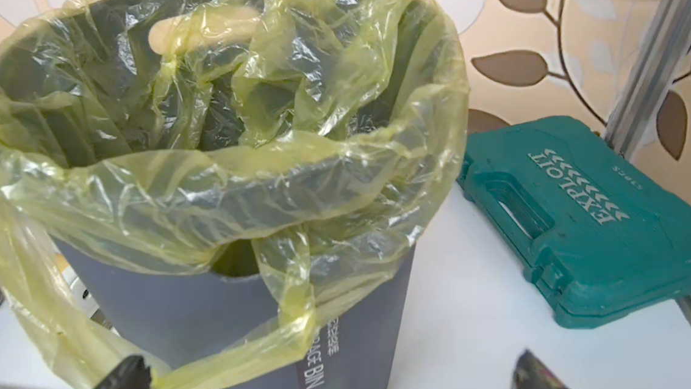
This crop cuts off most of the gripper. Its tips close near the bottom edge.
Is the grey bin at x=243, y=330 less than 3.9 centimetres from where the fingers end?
no
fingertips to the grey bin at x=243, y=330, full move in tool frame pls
left 3.6 centimetres, down 4.3 centimetres, forward 5.2 centimetres
